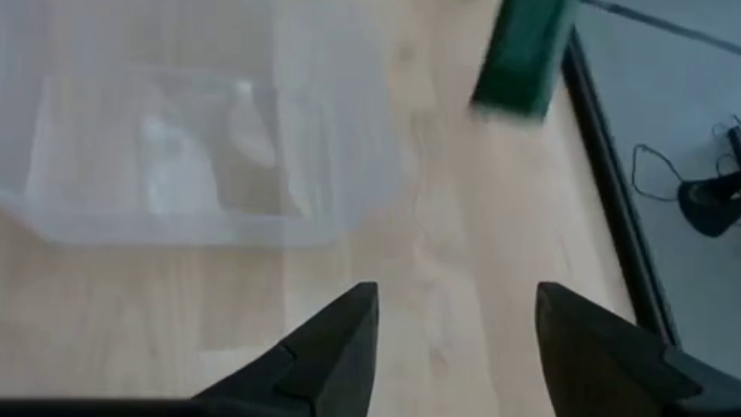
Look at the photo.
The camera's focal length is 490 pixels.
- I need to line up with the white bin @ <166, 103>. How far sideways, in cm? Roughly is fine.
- 17 cm to the left
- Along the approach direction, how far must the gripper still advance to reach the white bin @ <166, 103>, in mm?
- 225 mm
